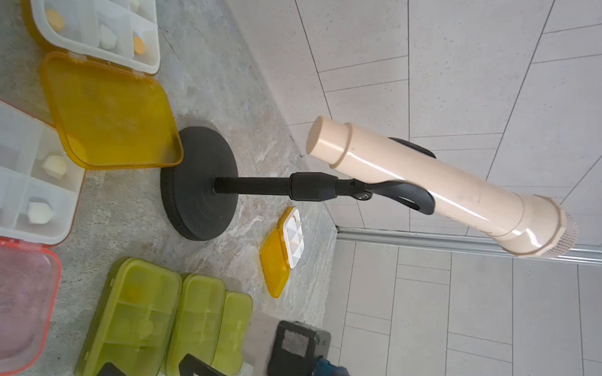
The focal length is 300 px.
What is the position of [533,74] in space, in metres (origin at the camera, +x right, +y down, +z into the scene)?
(0.264, -0.119, 0.393)

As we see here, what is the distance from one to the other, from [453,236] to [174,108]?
2.362 ft

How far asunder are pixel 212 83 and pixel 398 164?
0.742 ft

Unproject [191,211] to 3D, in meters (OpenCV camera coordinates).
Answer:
(-0.107, 0.023, 0.282)

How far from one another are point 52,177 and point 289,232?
14.33 inches

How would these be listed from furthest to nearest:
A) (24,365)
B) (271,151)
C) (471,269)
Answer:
(471,269) > (271,151) > (24,365)

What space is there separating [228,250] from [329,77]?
0.876 feet

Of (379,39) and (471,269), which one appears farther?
(471,269)

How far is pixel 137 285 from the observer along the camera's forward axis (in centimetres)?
21.9

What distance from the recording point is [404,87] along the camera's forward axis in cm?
44.5

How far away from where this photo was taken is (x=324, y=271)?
2.427ft

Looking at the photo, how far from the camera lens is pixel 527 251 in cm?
24.7

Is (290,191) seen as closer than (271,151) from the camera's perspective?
Yes

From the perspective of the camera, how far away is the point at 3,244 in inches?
6.02

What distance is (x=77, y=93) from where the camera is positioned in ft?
0.613

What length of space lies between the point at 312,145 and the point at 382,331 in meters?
0.691

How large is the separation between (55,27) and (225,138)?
7.52 inches

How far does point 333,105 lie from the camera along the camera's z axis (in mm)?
495

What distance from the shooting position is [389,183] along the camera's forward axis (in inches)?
8.26

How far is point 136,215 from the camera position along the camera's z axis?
24.1 cm

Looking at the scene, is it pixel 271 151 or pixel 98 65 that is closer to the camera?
pixel 98 65

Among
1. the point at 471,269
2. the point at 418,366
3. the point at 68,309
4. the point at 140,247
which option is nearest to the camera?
the point at 68,309

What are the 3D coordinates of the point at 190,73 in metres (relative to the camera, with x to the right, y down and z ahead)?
(-0.111, -0.105, 0.302)
